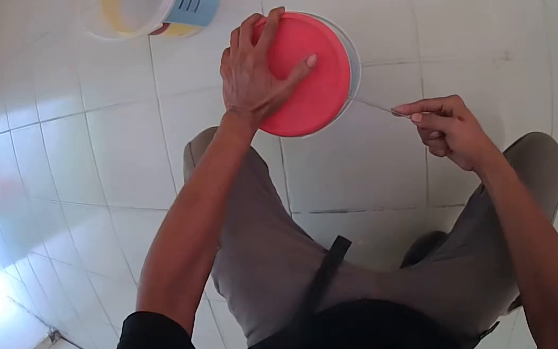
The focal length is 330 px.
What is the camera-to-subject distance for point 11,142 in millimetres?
1046

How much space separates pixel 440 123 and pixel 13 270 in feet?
7.888

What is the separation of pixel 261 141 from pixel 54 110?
757 mm

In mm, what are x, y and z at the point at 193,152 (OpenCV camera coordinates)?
(-135, -33, 503)

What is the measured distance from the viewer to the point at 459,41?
0.519m

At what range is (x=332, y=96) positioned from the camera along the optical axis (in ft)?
1.457

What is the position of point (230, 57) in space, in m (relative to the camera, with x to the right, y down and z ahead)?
(-0.072, -0.168, 0.447)

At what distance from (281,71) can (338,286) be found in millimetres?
315

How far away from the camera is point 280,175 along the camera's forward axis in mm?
725

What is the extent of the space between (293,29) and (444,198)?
0.468 m

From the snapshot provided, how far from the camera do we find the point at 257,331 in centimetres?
47.4

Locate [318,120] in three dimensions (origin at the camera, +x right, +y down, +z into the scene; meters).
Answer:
(0.056, -0.076, 0.456)

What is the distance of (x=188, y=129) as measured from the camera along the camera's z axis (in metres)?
0.747

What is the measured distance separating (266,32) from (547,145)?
0.470 m

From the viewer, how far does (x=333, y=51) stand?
0.426 meters

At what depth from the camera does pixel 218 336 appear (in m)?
0.973

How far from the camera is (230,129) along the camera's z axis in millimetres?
433

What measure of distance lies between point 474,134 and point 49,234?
4.969ft
